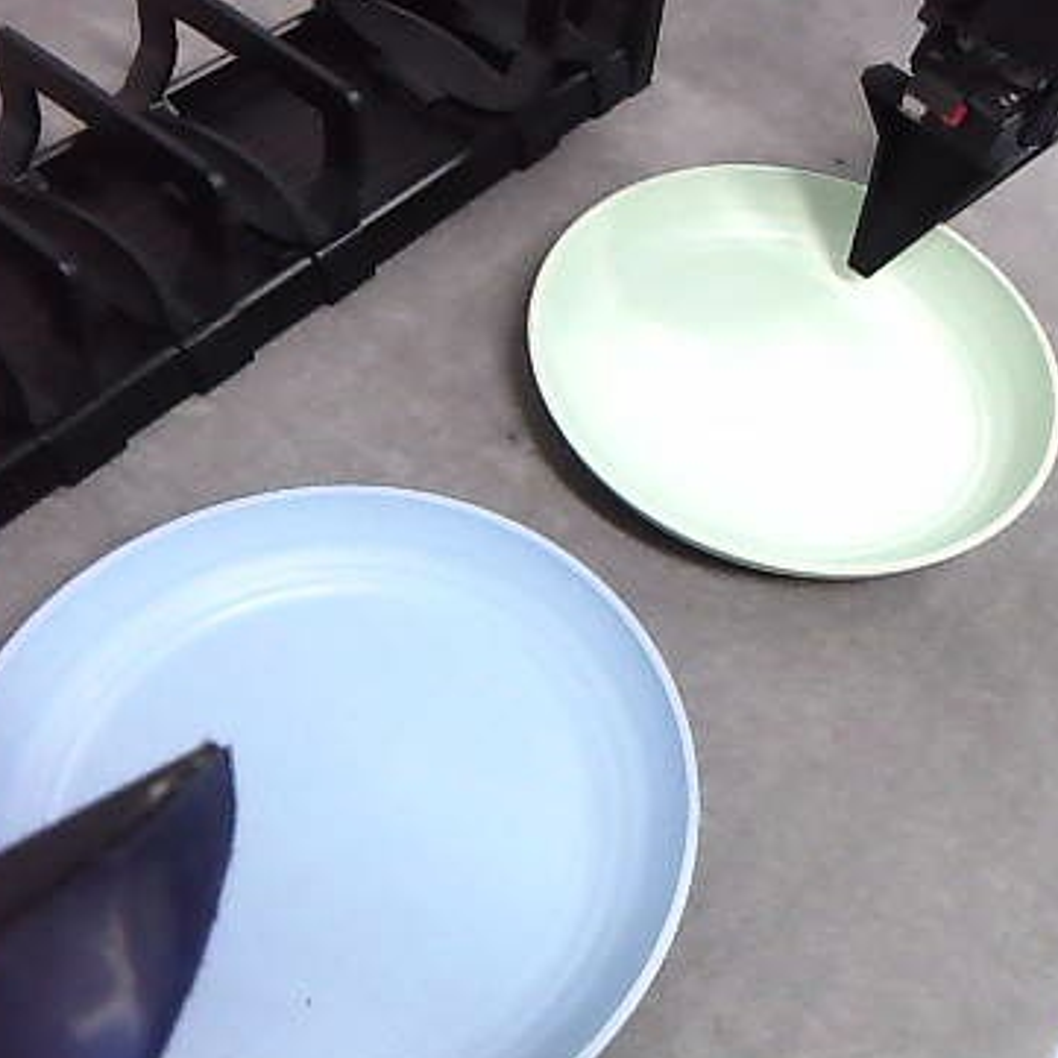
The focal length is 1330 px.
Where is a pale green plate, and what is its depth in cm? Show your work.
Position in the image: (816, 420)
Endpoints: (554, 250), (1034, 496)
Size in the image = sqrt((1034 - 554)^2 + (496 - 250)^2) = 539 px
Physical size ≈ 20.0 cm
Distance from the camera = focal length * physical size / size in the image = 1330 * 20.0 / 539 = 49.4 cm
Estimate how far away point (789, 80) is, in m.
0.63
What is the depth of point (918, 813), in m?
0.41
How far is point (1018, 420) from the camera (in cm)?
51.4
